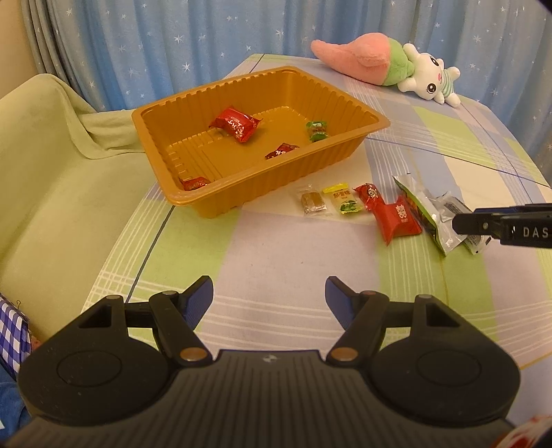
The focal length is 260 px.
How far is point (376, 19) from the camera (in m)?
0.549
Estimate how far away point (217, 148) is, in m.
0.334
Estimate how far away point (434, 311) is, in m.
0.075
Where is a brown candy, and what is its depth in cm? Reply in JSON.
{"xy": [313, 202], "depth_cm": 26.5}
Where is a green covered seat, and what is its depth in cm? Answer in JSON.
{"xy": [52, 179], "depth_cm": 76.1}
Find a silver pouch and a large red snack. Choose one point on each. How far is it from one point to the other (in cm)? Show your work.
Silver pouch: pixel (428, 210), depth: about 24.4 cm
Large red snack: pixel (236, 126), depth: about 32.8 cm
Gap in the image plane: about 24.6 cm
Depth gap = 32.8 - 24.4 = 8.4 cm
Distance = sqrt(gap in the image plane^2 + depth gap^2) = sqrt(24.6^2 + 8.4^2) = 26.0 cm
